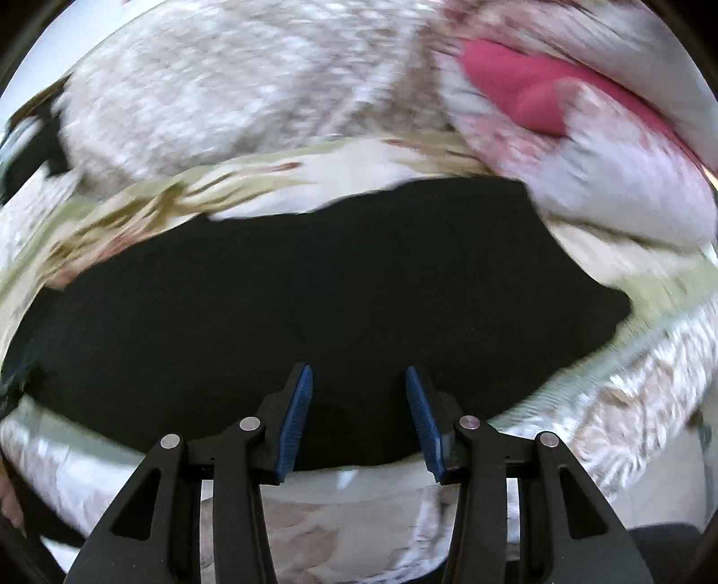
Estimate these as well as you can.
depth reading for the surface at <162, 222> = 310 millimeters.
the surface at <206, 422> distance from lens = 123 millimeters.
depth reading for the surface at <537, 419> = 110 millimeters.
the surface at <567, 299> z-depth = 127 millimeters.
distance camera to the surface at <185, 337> = 154 millimeters.
depth order the surface at <305, 262> vs the surface at <399, 421> - farther = The surface at <305, 262>.
